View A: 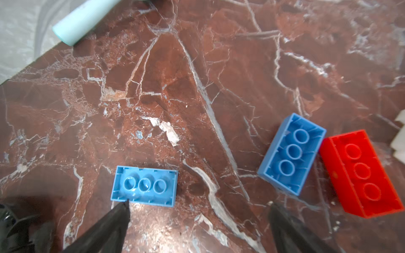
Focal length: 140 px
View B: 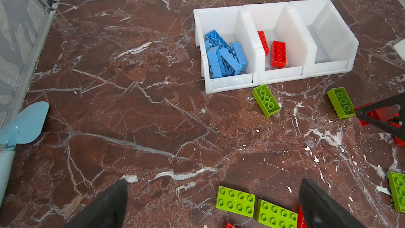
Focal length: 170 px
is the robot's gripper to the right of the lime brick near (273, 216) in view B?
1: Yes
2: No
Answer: 2
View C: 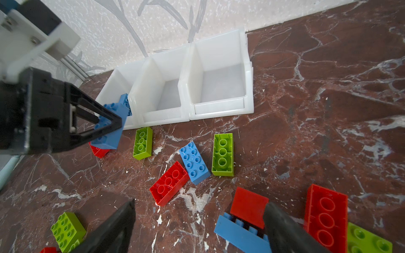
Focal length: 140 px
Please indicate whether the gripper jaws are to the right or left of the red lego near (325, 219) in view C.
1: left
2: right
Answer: 1
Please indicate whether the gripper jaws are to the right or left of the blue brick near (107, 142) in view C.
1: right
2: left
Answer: 1
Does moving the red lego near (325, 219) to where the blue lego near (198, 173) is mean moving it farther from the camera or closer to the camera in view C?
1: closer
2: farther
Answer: 2
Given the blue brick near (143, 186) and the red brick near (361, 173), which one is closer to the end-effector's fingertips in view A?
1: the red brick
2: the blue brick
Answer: 2
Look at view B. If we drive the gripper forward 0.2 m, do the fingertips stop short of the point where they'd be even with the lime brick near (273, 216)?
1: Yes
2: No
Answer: 2
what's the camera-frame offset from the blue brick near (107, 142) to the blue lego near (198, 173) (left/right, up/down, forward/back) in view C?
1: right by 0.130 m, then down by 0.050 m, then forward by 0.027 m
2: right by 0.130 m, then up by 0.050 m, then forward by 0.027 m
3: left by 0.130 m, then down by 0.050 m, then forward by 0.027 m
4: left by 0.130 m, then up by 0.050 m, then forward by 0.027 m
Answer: 1
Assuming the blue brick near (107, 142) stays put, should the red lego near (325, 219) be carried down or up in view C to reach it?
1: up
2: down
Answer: 1
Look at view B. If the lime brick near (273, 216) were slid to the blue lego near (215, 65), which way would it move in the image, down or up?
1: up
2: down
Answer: 1
